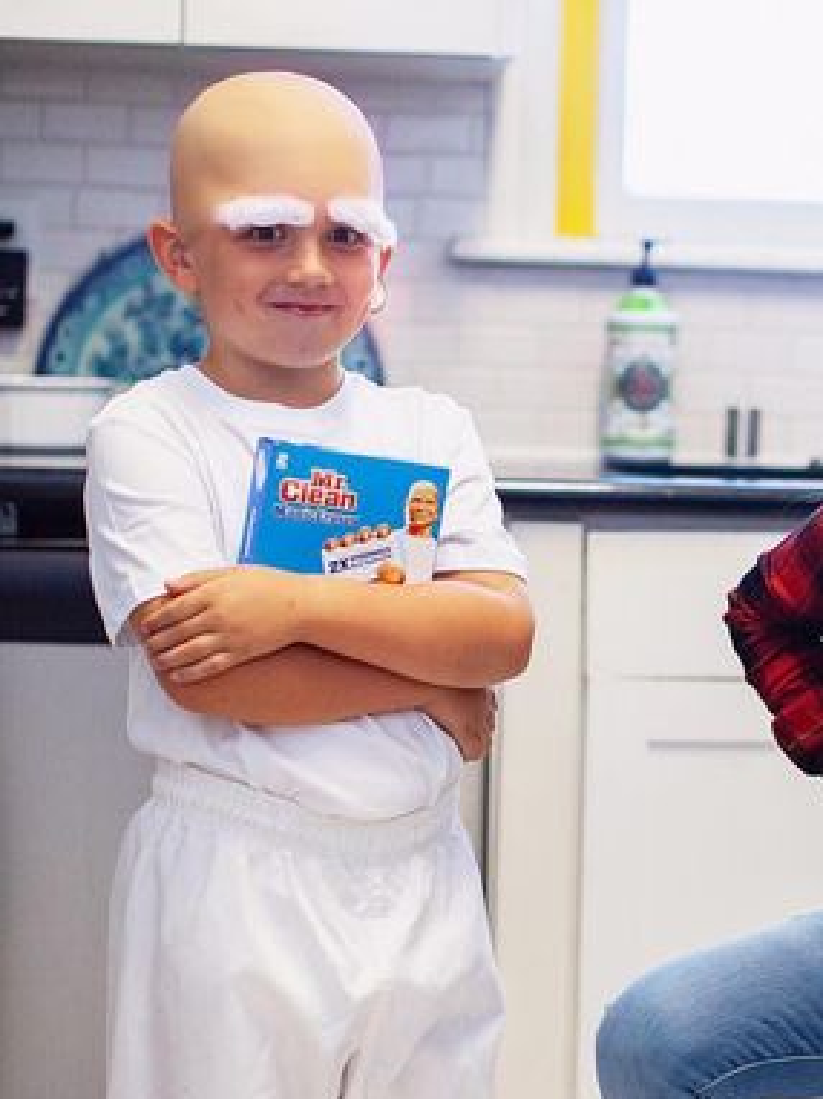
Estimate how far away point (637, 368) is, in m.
3.451
